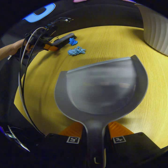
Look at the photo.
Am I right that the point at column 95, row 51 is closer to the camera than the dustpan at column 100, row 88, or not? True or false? false
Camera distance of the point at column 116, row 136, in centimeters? about 6.5 cm
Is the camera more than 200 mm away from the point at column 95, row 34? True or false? true
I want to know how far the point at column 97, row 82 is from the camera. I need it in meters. about 0.172 m
